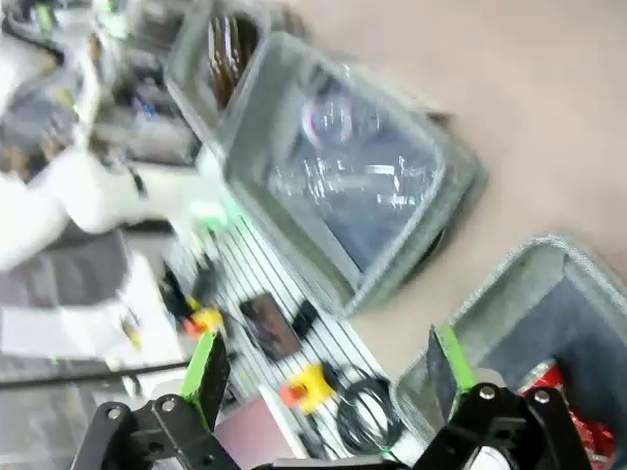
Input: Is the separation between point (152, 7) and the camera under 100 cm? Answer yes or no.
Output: no
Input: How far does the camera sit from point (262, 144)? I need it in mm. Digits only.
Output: 539
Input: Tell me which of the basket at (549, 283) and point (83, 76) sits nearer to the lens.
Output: basket at (549, 283)
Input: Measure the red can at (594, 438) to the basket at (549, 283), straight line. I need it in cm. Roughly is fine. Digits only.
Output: 16
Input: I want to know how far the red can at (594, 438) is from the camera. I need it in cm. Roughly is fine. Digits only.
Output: 24
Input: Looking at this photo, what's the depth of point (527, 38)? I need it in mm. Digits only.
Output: 309
